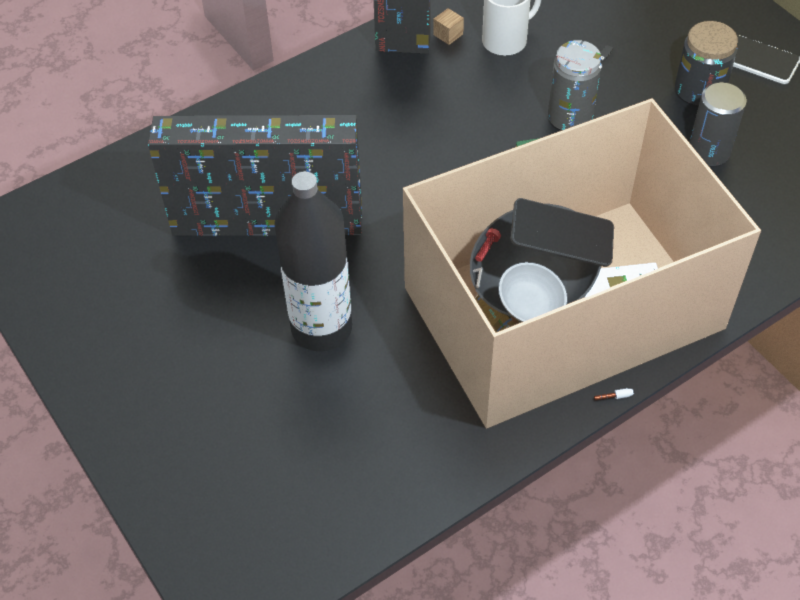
Please tell me the depth of pixel (697, 236) as seen from the camera. Report lengths in meters.
1.69 m.
Please tell me the depth of the jar located at (705, 59) as seen from the camera. Report lengths in meters.
1.89 m.
Please tell me the depth of the bowl located at (531, 291) as seen from the camera. Report lengths in meters.
1.59 m.
Please tell me the depth of the phone located at (765, 60) as seen from the camera. Report lengths in meters.
2.02 m.
Please tell me the depth of the bottle located at (314, 266) as seen from the camera. Report lengths in meters.
1.54 m.
Please tell me the depth of pixel (527, 358) as seen from the camera. Report lengths in meters.
1.53 m.
